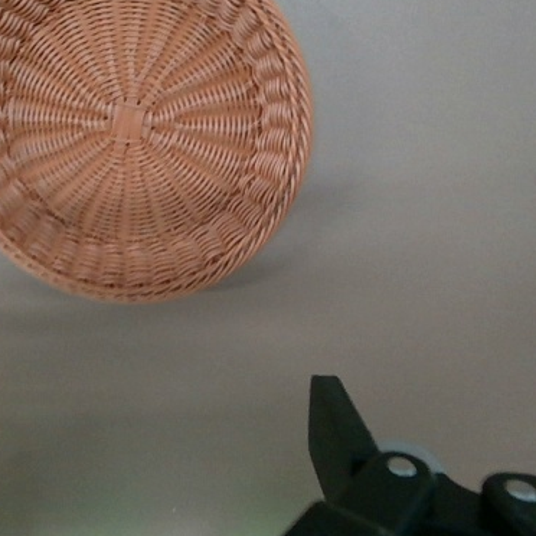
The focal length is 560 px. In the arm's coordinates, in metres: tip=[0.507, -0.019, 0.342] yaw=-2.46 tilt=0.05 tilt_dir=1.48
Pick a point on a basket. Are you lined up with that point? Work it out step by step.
Basket: at (127, 111)
Where the gripper would land: (187, 189)
Error right in the image ≈ -0.050 m
Error up in the image ≈ 0.067 m
Image right, in the arm's axes = (cos(yaw), sin(yaw)) = (cos(-2.46), sin(-2.46)) = (-0.777, -0.630)
Image up, in the arm's axes = (-sin(yaw), cos(yaw)) = (0.630, -0.777)
Move = error right × image right + error up × image up = -0.050 × (-0.777, -0.630) + 0.067 × (0.630, -0.777) = (0.081, -0.021) m
Goal = tip + move = (0.507, -0.019) + (0.081, -0.021) = (0.588, -0.040) m
Distance to move = √(0.081² + (-0.021)²) = 0.084 m
Lined up (within 0.02 m)? 0.084 ≥ 0.02, so no
